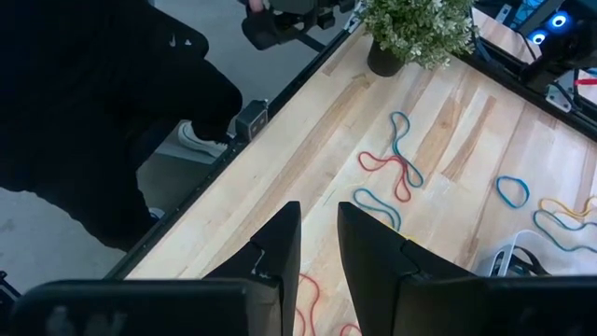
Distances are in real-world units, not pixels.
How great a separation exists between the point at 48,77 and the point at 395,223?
0.603m

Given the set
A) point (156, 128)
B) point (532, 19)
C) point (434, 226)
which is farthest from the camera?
point (532, 19)

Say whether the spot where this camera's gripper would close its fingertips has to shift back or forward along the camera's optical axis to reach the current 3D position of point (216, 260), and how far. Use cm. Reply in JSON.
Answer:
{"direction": "forward", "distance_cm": 29.6}

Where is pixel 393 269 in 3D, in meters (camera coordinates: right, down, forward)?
(0.021, 0.022, 0.065)

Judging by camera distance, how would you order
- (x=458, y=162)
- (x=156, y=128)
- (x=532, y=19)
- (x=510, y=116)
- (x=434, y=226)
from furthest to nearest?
(x=532, y=19) > (x=156, y=128) > (x=510, y=116) > (x=458, y=162) > (x=434, y=226)

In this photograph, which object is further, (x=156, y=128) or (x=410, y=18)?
(x=156, y=128)

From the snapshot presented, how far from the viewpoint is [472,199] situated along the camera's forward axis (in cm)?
50.6

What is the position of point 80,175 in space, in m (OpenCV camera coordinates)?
(-0.414, 0.014, 0.579)

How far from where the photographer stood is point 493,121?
584mm

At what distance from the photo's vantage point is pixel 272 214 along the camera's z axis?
17.47 inches

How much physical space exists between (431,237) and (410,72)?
32.9cm

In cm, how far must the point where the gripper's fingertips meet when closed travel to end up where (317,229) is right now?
34.4

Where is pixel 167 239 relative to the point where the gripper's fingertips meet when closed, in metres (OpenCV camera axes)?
(-0.183, 0.078, 0.298)

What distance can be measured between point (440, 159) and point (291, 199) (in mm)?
278

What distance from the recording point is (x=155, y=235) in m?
0.406

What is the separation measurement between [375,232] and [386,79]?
0.561 metres

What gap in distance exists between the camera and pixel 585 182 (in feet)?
1.833

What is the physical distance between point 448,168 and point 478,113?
0.510 ft

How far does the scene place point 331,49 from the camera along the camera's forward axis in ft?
1.954

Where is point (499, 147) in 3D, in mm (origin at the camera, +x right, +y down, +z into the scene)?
(380, -37, 560)

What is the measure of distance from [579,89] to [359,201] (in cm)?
57.4

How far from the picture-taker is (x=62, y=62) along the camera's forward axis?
49.9cm

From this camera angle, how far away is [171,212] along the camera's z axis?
0.419 metres

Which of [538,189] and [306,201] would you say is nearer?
[306,201]

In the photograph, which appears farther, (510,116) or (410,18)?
(510,116)

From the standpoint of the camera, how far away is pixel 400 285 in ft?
0.202

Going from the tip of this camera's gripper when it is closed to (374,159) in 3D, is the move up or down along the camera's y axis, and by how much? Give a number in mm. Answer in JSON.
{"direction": "up", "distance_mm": 33}
